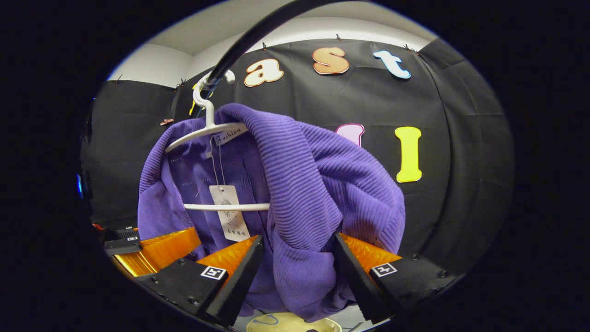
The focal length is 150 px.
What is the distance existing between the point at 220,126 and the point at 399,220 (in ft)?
0.64

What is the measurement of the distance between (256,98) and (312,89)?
0.27 meters

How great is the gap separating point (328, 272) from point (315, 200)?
7.9 cm

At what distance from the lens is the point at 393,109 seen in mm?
512

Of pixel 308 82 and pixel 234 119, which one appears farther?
pixel 308 82

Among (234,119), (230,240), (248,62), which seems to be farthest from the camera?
(248,62)

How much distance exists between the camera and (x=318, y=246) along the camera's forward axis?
0.11 meters

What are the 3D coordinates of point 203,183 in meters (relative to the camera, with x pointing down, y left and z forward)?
(0.019, 0.117, 0.159)

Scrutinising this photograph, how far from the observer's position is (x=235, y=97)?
2.098ft

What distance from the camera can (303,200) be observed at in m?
0.11

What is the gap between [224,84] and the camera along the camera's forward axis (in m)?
0.65

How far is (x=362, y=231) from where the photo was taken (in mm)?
108

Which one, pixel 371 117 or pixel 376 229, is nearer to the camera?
pixel 376 229

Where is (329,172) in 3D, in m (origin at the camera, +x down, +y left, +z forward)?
(0.002, -0.028, 0.123)

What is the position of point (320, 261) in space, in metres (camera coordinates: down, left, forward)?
(0.089, -0.021, 0.103)

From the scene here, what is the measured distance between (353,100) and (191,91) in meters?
1.05

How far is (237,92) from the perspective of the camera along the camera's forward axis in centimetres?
63.8

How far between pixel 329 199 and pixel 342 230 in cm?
4.0

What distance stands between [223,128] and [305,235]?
0.14 metres

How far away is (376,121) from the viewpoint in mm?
526

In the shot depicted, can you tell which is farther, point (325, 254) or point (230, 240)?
point (230, 240)

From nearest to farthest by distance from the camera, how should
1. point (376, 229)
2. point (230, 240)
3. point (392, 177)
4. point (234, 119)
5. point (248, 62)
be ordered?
1. point (376, 229)
2. point (234, 119)
3. point (230, 240)
4. point (392, 177)
5. point (248, 62)

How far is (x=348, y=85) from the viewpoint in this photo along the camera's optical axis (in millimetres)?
550
